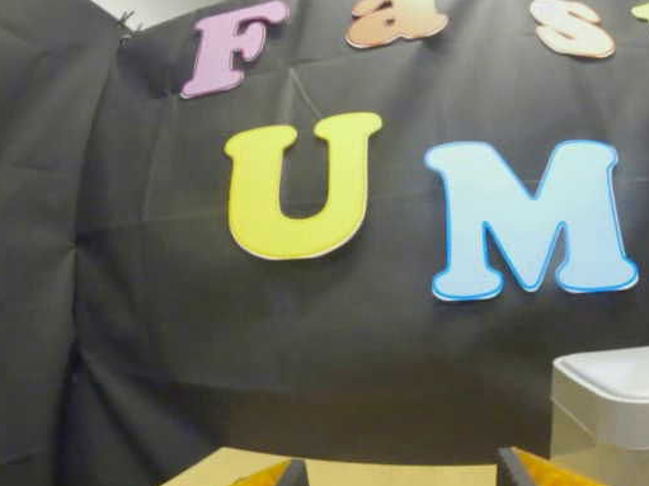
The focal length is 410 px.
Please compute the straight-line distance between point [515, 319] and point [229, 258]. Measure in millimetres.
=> ~603 mm
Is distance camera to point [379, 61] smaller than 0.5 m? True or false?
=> False
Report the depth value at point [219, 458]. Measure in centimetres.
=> ~77.4 cm
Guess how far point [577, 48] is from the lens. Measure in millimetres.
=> ~736 mm
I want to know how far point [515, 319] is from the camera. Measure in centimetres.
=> ~69.0 cm
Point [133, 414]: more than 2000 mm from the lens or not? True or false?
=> False
